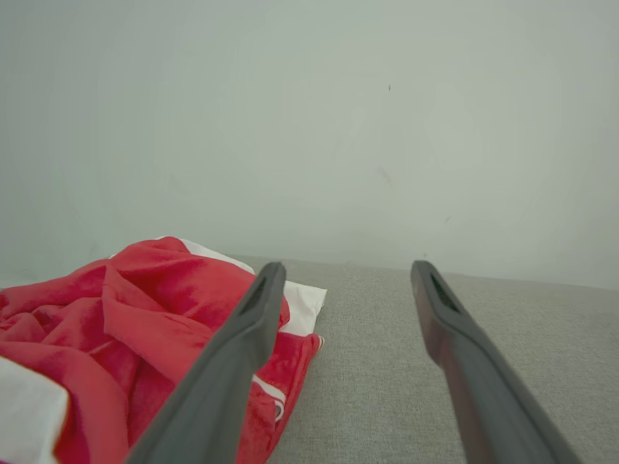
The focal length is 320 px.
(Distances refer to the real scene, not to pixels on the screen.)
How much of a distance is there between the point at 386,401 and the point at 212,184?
0.524 m

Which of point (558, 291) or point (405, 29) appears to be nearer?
point (558, 291)

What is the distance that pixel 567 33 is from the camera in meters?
0.503

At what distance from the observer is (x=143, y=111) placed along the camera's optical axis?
58.8cm

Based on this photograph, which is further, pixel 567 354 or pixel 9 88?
pixel 9 88

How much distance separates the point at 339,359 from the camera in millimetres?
265

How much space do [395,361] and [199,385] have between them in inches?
9.27

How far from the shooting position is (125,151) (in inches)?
24.39

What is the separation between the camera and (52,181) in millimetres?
649

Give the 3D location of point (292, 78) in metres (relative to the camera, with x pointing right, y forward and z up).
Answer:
(-0.029, 0.556, 0.267)

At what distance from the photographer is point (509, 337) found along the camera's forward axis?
11.74 inches

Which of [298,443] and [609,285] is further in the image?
[609,285]

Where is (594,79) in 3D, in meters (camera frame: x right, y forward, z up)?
(0.537, 0.529, 0.289)

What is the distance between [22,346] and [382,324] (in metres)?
0.260

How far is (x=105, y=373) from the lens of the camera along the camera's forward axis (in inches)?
6.07

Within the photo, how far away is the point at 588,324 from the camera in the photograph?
31.8 cm

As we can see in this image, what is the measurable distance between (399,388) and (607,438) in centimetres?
15.3
